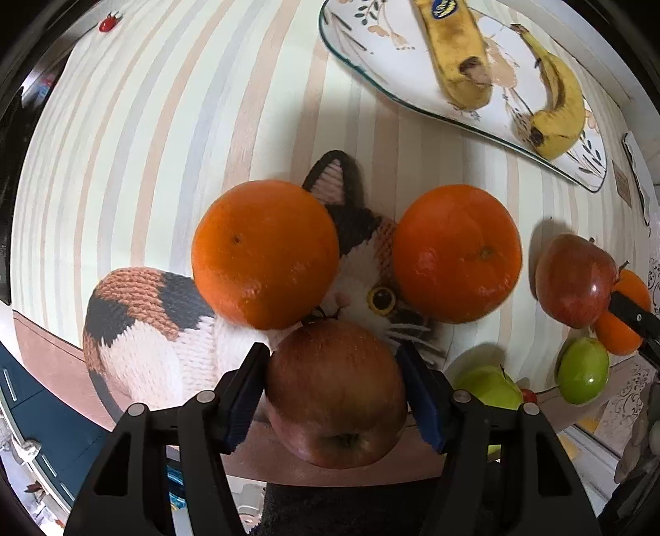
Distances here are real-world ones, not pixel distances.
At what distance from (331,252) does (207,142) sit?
0.106 metres

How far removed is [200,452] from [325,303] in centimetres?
9.5

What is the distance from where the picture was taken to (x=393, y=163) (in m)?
0.127

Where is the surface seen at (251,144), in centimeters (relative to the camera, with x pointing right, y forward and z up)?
(-4.5, 12.3, 7.6)

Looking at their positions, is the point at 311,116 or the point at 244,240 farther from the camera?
the point at 311,116

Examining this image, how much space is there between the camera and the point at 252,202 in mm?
85

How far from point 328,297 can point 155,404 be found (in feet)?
0.485

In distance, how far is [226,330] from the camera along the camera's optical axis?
13.0 cm

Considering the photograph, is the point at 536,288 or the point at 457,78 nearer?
the point at 457,78

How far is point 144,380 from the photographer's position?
13.1cm

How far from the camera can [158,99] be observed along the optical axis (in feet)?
0.375

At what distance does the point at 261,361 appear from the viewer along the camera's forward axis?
103 millimetres

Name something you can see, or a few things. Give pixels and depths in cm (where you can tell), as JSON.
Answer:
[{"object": "knitted cat mat", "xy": [165, 342], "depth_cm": 12.9}, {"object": "red pear-shaped fruit", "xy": [573, 283]}, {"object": "red-brown apple", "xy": [336, 392], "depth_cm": 8.4}, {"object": "patterned plate", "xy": [371, 74], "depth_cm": 9.9}]

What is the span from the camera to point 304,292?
0.090 m

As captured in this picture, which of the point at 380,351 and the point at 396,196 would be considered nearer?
the point at 380,351

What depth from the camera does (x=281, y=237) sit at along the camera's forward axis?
8.4 centimetres

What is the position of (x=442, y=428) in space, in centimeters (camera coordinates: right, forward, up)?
(3.4, 6.2, -4.6)

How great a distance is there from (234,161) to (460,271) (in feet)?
0.413
